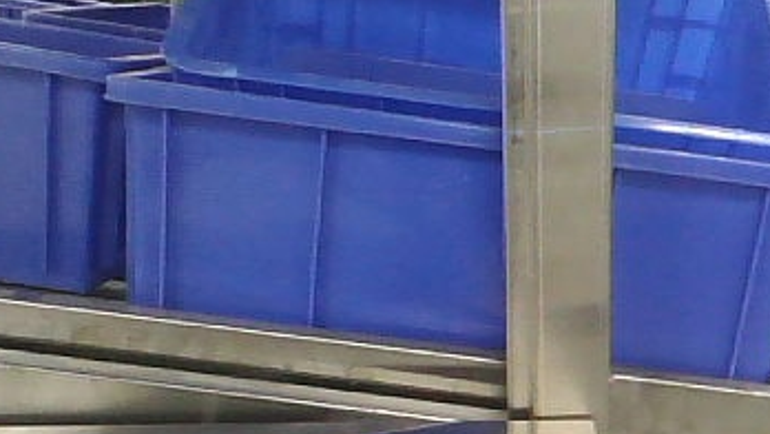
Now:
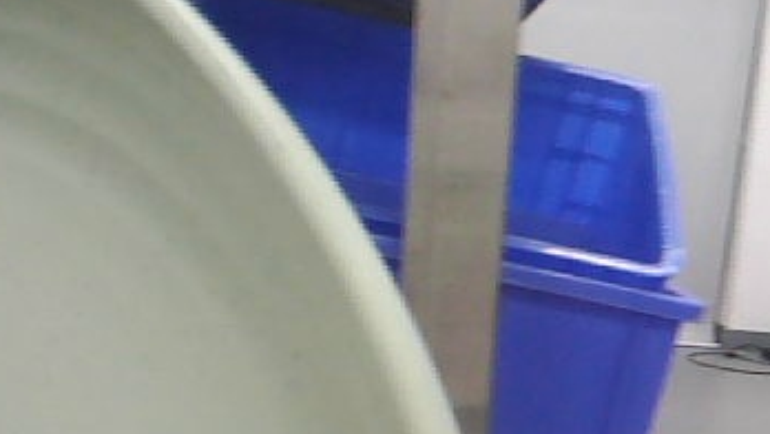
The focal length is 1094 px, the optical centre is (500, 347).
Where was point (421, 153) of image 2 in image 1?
[518, 27]
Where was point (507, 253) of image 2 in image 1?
[618, 133]
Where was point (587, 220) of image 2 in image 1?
[696, 94]
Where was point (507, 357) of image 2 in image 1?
[624, 248]
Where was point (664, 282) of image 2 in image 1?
out of view
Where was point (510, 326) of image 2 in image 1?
[625, 214]
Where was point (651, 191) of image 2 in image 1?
out of view
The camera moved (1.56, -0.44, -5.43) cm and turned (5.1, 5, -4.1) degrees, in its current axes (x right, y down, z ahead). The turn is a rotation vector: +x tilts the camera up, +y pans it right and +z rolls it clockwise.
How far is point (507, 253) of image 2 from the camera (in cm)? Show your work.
In image 1: (618, 133)
Lens distortion: small
Without the rotation = (618, 133) rotated by (-5.1, -5, 4.1) degrees = (532, 239)
Disparity in x = 532 - 507 = 25 px
Pixels from centre = 532 - 500 = 32 px
Depth = (focal length * move right - pixels from centre * move ahead) / disparity = (1094 * 1.56 - 32 * (-5.43)) / 25 = (1706.64 - (-173.76)) / 25 = 1880.4 / 25 = 75.2 cm
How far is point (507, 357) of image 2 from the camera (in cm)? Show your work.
In image 1: (624, 248)
Lens distortion: small
Without the rotation = (624, 248) rotated by (-5.1, -5, 4.1) degrees = (531, 352)
Disparity in x = 531 - 507 = 24 px
Pixels from centre = 531 - 500 = 31 px
Depth = (focal length * move right - pixels from centre * move ahead) / disparity = (1094 * 1.56 - 31 * (-5.43)) / 24 = (1706.64 - (-168.33)) / 24 = 1874.97 / 24 = 78.1 cm
